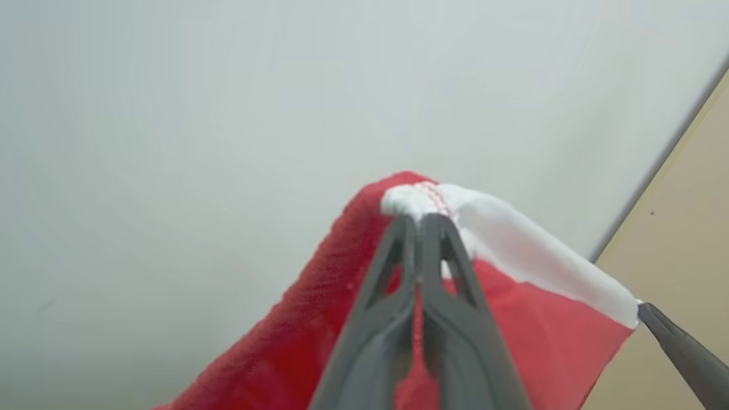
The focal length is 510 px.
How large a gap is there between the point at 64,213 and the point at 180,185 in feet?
0.383

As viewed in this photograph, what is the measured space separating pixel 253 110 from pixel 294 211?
0.164 metres

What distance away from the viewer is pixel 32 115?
1.580 feet

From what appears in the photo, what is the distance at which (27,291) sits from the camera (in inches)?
21.79

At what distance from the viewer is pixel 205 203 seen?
0.630 metres

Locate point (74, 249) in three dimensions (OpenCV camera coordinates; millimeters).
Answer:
(-308, 48, 564)

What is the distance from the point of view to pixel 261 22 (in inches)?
22.19

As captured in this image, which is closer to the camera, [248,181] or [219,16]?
[219,16]

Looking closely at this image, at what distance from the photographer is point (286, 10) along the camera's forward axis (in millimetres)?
569

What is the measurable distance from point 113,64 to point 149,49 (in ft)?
0.117

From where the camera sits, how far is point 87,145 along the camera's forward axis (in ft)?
1.711

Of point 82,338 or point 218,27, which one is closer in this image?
point 218,27

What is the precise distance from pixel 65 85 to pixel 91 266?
0.204 metres

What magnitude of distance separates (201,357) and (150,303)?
139mm

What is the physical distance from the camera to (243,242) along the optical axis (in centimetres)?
69.1

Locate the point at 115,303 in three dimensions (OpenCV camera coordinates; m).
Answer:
(-0.293, 0.117, 0.623)

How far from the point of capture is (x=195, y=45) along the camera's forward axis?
0.537 meters

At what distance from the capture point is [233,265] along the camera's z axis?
70.0 cm

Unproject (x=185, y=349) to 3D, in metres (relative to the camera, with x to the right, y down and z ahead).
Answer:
(-0.245, 0.200, 0.718)
